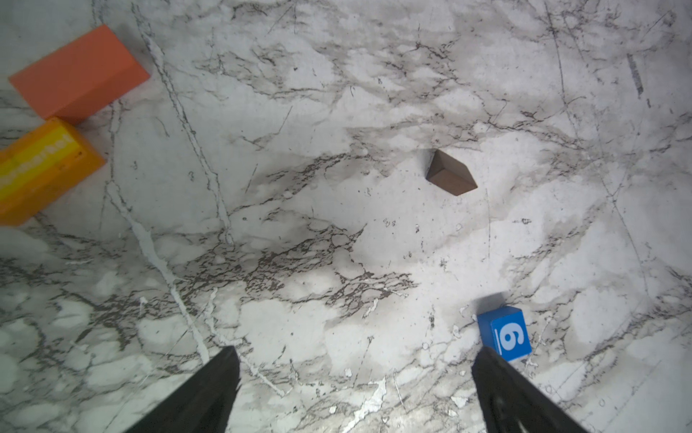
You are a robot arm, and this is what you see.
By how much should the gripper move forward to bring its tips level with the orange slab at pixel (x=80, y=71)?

4.3 inches

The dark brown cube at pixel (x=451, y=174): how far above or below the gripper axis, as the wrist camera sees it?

1.5 inches up

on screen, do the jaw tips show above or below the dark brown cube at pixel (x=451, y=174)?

below

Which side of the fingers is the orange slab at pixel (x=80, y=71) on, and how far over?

6.5 inches to the left

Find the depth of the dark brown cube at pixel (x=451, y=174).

6.8 inches

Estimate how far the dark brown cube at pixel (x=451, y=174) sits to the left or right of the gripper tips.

2.7 inches to the right

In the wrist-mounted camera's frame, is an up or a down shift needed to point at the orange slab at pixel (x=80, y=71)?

up

